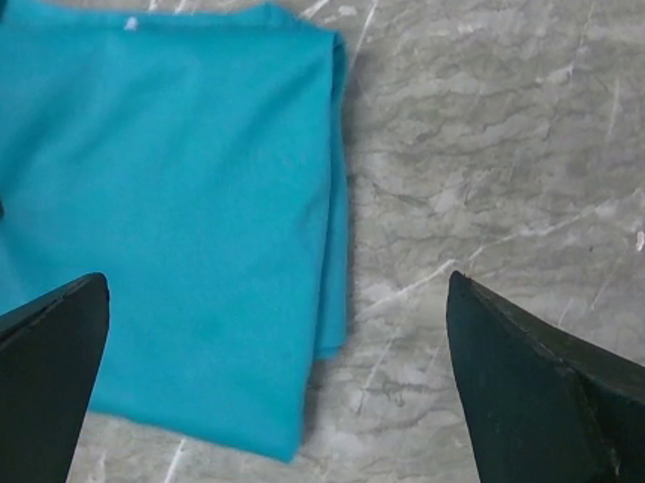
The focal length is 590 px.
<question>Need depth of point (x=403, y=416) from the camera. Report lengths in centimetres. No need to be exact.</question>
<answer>29 centimetres</answer>
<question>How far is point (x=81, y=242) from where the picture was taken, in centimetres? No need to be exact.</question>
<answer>30 centimetres</answer>
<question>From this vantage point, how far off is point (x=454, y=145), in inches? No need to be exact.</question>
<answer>11 inches</answer>
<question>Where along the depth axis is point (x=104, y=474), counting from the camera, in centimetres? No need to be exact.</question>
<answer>32 centimetres</answer>
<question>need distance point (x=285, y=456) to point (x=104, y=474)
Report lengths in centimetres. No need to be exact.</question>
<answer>11 centimetres</answer>
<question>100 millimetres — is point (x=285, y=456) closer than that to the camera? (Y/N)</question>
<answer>N</answer>
